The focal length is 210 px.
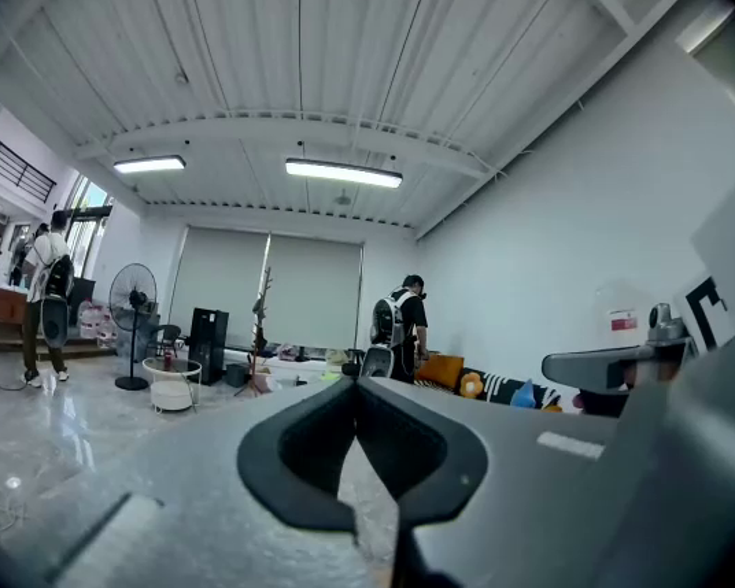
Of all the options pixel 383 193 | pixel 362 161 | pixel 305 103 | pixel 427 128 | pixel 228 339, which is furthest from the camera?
pixel 228 339

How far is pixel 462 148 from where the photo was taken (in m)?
1.87

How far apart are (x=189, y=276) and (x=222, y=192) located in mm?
1776

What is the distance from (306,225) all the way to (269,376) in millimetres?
2724

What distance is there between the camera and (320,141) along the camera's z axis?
1.78 metres

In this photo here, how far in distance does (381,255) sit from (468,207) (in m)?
1.84

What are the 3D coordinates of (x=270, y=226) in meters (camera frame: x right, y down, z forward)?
(-1.828, -1.268, 3.577)

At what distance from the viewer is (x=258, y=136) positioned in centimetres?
163.0

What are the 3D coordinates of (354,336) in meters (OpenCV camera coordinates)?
(-0.237, 0.790, 3.815)

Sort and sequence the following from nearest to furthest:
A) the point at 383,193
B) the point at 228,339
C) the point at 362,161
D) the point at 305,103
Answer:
the point at 305,103
the point at 362,161
the point at 383,193
the point at 228,339

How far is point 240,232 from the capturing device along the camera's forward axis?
3580 millimetres

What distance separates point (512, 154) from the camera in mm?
1517

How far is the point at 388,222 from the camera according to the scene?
3.96 meters

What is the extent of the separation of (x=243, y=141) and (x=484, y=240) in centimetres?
306.8

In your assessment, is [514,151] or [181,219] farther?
[181,219]

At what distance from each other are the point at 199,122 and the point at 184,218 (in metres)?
2.63

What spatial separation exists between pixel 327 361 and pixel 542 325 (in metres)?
3.00

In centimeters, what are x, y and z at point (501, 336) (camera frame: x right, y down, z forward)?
(131.8, 43.0, 187.4)

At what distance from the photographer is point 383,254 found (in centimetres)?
396.7

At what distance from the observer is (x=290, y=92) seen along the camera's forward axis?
4.314 ft

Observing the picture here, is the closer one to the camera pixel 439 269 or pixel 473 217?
pixel 473 217

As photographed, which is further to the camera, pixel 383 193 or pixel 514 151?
pixel 383 193

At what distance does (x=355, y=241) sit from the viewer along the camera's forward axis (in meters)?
3.91
